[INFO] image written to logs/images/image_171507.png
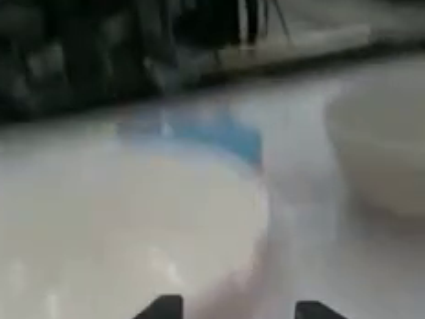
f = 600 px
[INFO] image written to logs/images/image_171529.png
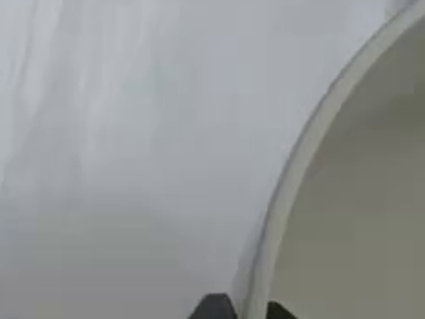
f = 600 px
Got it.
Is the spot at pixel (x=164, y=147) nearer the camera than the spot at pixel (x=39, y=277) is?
no
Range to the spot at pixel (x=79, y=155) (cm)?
27.0cm
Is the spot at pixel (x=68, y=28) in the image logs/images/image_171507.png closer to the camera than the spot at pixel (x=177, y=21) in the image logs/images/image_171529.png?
no
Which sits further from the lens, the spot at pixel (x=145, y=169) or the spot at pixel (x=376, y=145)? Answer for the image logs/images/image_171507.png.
the spot at pixel (x=376, y=145)
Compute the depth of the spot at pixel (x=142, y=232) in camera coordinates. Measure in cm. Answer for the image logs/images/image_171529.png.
27.8cm
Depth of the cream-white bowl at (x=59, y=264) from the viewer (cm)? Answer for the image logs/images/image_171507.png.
33.5cm
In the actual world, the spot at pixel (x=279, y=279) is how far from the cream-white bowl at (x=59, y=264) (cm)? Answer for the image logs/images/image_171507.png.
16.5cm
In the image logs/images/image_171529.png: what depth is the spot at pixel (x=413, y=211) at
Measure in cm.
15.5cm
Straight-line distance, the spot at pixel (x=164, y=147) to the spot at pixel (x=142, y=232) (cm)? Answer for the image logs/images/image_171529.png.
4.5cm
